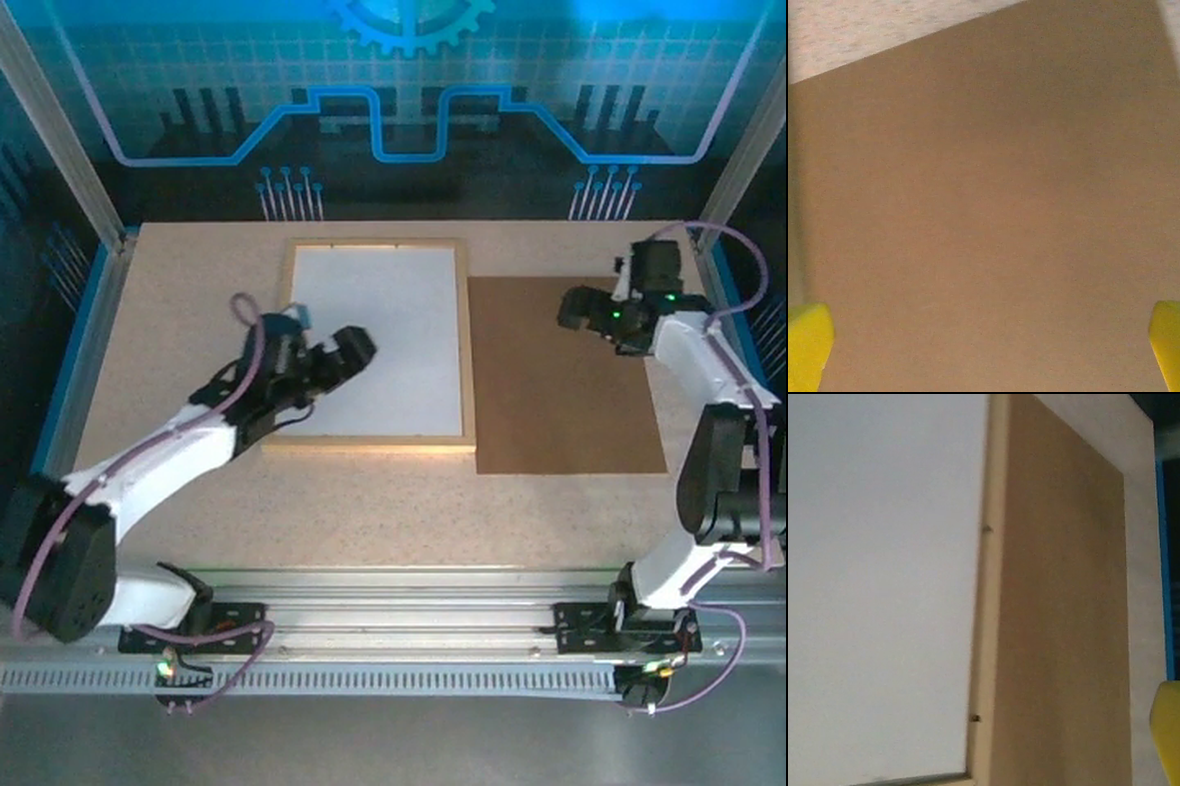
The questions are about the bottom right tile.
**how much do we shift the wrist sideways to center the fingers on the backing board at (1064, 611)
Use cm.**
right 13.0

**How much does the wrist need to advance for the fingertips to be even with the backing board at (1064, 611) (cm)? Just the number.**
29.7

